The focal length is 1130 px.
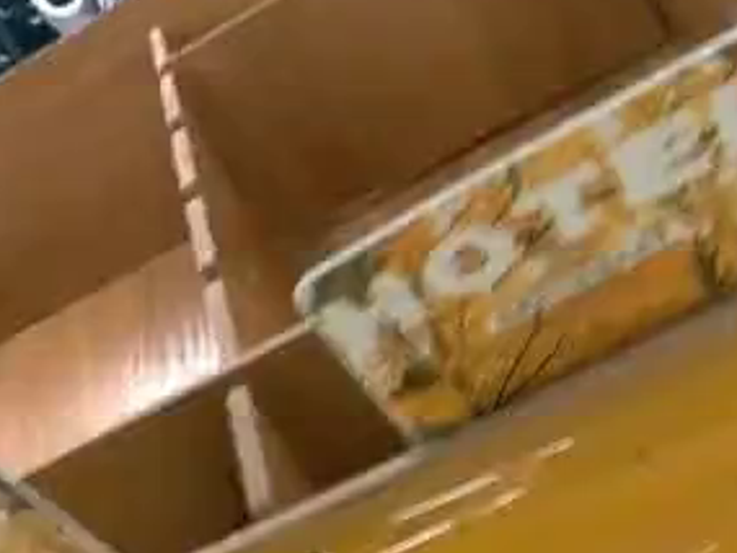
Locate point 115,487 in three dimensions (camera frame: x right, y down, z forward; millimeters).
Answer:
(-37, 31, 164)

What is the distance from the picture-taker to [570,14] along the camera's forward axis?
24.1 cm

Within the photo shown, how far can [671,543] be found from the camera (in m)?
0.140

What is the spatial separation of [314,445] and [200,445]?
17mm

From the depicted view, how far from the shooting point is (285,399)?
16.0cm

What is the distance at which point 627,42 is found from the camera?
24.4 centimetres

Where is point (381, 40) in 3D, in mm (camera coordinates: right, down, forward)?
(2, -49, 238)

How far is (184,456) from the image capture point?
164 millimetres

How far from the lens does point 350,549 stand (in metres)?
0.138

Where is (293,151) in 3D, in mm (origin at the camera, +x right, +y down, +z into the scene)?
(-16, -27, 244)

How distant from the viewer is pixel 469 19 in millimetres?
239

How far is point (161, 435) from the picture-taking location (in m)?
0.163

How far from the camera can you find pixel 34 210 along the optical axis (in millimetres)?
266
